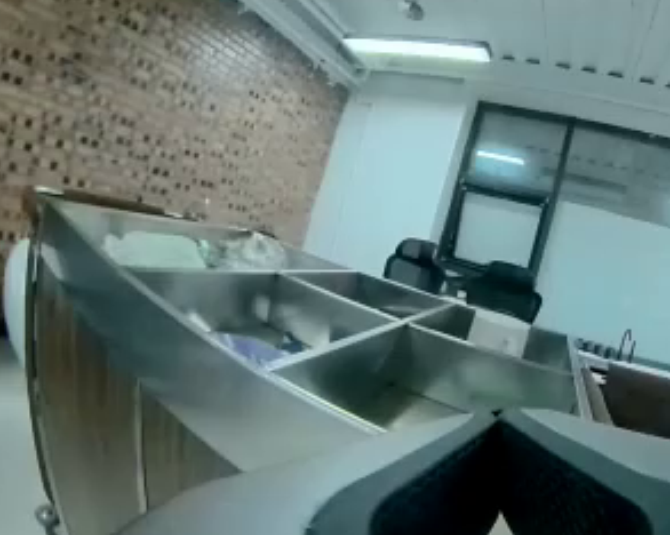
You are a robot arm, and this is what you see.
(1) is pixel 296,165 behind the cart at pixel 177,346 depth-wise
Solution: Yes
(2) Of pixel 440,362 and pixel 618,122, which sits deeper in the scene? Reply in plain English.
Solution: Checking pixel 440,362 against pixel 618,122, the farther from the camera turns out to be pixel 618,122.
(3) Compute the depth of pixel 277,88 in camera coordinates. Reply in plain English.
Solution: From the viewpoint of this photo, pixel 277,88 is 2.76 m away.
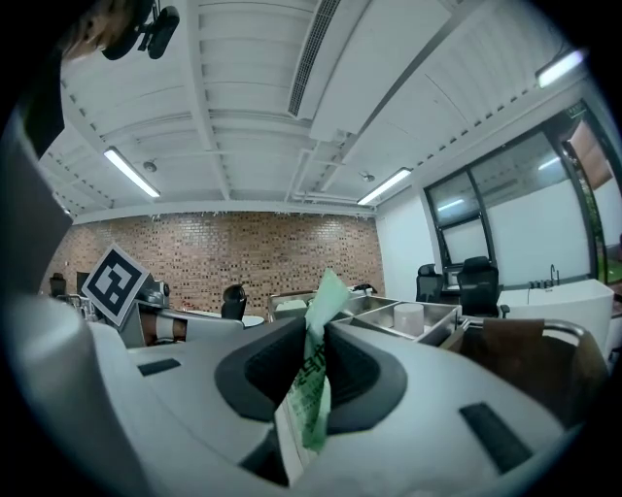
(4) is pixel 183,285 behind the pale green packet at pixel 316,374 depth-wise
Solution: Yes
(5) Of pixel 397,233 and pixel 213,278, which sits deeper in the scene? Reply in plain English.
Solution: Checking pixel 397,233 against pixel 213,278, the farther from the camera turns out to be pixel 397,233.
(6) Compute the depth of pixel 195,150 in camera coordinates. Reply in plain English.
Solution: From the viewpoint of this photo, pixel 195,150 is 1.45 m away.
